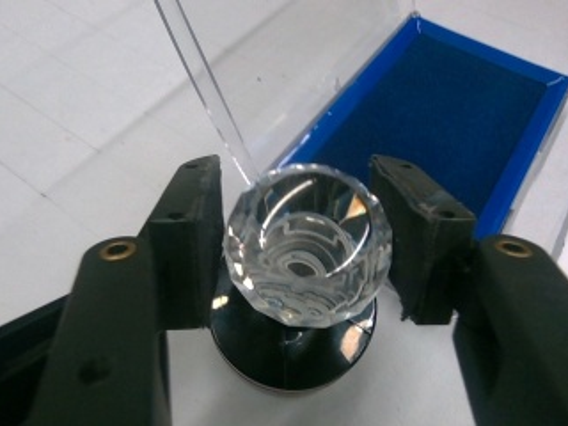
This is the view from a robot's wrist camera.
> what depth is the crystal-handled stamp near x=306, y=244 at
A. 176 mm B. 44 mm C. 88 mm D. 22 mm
C
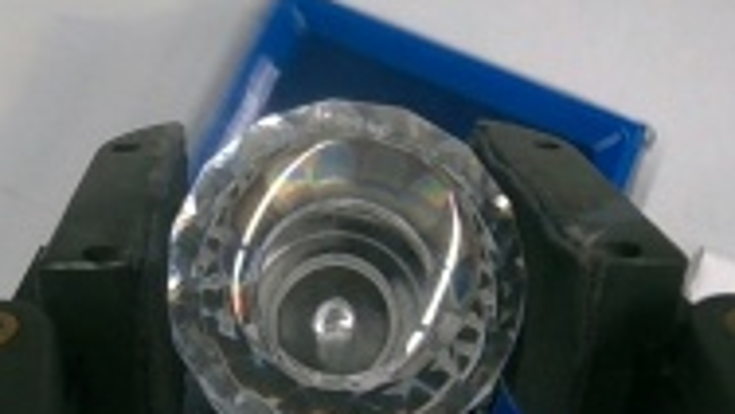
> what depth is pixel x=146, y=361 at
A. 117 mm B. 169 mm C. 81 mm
C
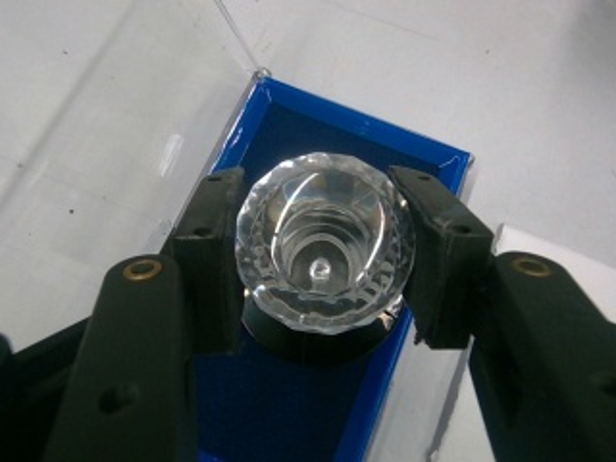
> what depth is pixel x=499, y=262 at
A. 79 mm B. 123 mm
A
